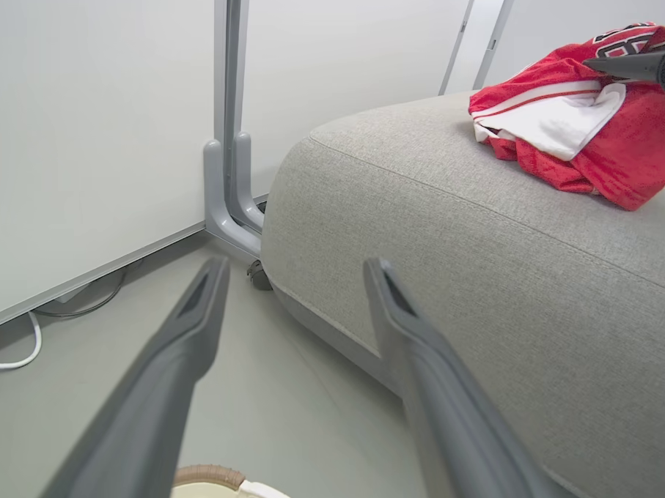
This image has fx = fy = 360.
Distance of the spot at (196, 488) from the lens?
Depth: 27.9 cm.
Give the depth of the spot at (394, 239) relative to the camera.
Close to 38.0 cm.
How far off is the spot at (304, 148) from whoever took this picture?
Approximately 45.4 cm.
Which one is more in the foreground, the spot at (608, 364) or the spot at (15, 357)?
The spot at (608, 364).
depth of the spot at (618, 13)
Roughly 104.8 cm.
